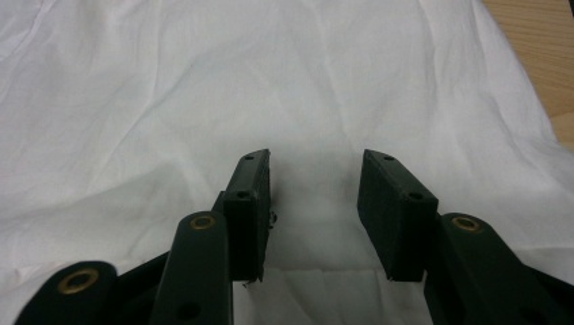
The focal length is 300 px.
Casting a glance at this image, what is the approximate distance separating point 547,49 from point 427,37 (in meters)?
0.060

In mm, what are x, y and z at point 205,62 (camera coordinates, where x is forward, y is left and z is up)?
(178, 49, 60)

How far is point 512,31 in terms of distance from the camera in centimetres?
16.3

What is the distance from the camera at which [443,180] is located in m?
0.113

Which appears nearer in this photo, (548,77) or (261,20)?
(548,77)

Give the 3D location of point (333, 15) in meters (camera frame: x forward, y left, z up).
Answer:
(0.179, -0.029, 0.090)

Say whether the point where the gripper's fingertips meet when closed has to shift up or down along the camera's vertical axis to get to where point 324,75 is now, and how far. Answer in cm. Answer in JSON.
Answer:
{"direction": "up", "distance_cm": 5.5}

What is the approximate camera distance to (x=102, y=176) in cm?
14.7

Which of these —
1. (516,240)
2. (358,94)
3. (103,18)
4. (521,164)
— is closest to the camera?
(516,240)

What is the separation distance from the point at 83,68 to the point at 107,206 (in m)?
0.103

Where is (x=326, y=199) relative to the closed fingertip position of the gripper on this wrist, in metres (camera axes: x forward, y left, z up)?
(0.012, -0.008, -0.009)

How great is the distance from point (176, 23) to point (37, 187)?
0.125 meters

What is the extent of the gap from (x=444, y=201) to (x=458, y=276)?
0.055 m

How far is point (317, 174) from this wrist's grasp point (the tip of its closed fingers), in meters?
0.020

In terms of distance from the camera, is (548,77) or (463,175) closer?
(463,175)

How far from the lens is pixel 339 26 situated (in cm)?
17.7

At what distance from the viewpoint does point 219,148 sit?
0.492 ft

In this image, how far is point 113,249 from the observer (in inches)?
4.65

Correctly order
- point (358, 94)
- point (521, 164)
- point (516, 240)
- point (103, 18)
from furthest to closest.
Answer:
point (103, 18) → point (358, 94) → point (521, 164) → point (516, 240)

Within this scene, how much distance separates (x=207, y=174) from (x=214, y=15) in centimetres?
11.3

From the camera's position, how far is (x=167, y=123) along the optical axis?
16.1 cm

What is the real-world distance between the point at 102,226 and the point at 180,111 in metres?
0.071

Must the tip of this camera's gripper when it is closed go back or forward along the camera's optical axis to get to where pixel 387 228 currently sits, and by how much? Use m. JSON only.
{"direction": "back", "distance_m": 0.032}

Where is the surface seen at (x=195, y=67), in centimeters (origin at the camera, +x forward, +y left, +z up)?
(17.7, 5.5, 5.7)

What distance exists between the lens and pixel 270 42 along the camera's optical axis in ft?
0.587

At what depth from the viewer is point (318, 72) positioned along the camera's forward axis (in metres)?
0.166

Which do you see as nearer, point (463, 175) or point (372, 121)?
point (463, 175)
